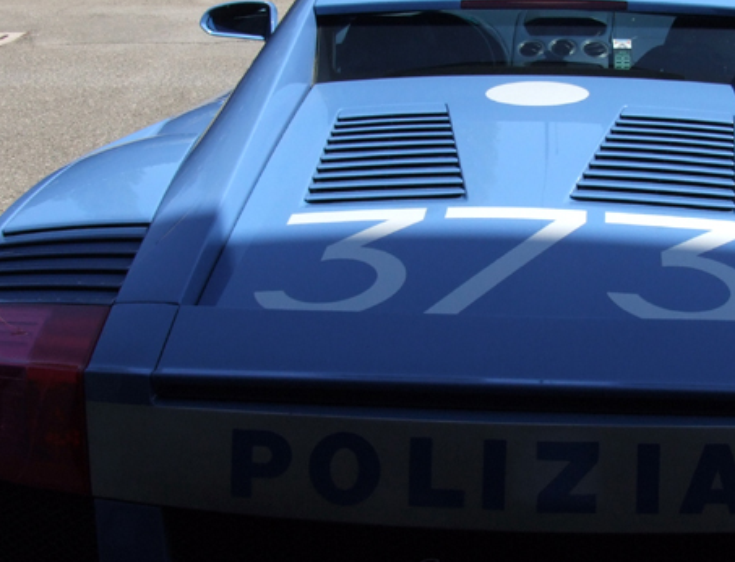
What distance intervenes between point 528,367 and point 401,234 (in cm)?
46

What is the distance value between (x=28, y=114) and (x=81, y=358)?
18.4 feet

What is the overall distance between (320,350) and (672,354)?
0.46m

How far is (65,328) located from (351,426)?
0.48 meters

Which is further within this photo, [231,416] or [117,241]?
[117,241]

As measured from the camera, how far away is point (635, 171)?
89.9 inches

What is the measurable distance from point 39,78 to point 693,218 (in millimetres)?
6514

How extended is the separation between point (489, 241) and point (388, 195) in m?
0.27

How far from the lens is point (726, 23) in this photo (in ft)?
9.23

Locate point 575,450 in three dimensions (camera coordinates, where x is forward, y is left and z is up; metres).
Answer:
(1.62, -0.26, -0.21)

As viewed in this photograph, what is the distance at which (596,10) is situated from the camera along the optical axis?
287cm

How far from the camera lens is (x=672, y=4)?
281 centimetres

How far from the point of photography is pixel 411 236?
2041mm

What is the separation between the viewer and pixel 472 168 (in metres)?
2.30

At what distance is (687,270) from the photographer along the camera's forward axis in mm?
1915

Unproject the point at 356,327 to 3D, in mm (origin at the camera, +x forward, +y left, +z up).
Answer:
(1766, 14, -62)

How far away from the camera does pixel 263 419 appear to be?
5.53 ft

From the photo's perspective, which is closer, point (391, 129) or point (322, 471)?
point (322, 471)

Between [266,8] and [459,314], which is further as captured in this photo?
[266,8]

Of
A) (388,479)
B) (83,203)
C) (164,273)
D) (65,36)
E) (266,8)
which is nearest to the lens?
(388,479)

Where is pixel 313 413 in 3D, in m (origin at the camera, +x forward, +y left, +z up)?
(1.67, 0.07, -0.17)

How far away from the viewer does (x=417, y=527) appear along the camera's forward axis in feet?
5.47

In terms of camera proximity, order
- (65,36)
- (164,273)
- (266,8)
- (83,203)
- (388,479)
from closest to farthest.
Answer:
(388,479), (164,273), (83,203), (266,8), (65,36)
